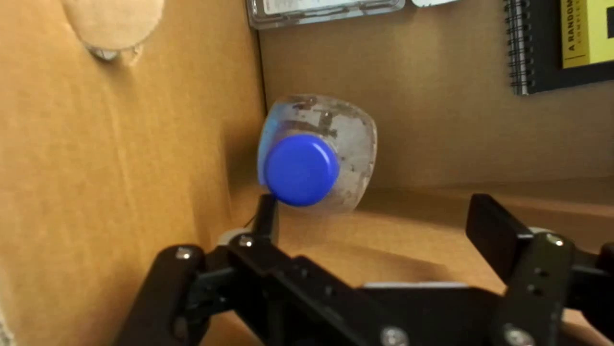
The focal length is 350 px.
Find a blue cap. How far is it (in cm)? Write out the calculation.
Position in the image: (301, 165)
Edges: (274, 196), (326, 144)
Apparent size = sqrt((326 - 274)**2 + (196 - 144)**2) = 74 px
True size ~ 3.0 cm
Depth = focal length * true size / apparent size = 350 * 3.0 / 74 = 14.2 cm
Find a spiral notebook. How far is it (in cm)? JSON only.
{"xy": [538, 75], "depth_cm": 27.3}
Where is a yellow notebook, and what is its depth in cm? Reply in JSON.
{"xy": [587, 15], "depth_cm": 23.7}
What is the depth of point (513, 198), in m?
0.256
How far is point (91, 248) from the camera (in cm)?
11.4
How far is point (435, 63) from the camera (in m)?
0.289
